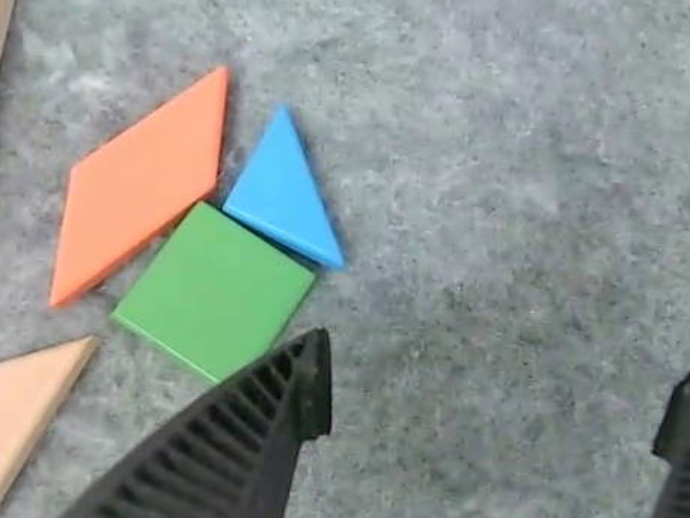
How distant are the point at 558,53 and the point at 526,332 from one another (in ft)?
0.282

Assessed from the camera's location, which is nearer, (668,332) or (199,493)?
(199,493)

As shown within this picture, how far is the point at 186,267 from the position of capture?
0.170 metres

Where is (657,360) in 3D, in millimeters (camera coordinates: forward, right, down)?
(185, 86, 28)

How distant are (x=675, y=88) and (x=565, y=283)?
7.4cm

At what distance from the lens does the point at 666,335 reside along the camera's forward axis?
7.35 inches

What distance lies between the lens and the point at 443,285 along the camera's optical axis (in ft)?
0.603

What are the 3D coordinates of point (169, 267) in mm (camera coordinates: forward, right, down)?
(170, -43, 2)

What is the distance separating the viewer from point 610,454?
0.178m

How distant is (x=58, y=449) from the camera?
16.7cm

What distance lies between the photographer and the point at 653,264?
191 mm

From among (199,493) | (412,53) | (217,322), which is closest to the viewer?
(199,493)

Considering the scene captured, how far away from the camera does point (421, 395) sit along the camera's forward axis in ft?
0.581

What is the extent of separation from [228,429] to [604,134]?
0.148m

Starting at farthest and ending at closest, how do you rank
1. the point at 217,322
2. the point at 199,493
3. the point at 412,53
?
the point at 412,53
the point at 217,322
the point at 199,493

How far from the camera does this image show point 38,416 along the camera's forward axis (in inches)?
6.30

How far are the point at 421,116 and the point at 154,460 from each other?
130 millimetres

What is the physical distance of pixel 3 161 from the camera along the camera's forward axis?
180 mm

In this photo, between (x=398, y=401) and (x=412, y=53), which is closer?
(x=398, y=401)

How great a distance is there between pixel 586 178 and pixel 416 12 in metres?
0.070

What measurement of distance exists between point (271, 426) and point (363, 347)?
0.077 metres

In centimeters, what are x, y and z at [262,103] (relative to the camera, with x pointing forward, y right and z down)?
(19.0, -2.3, -4.4)
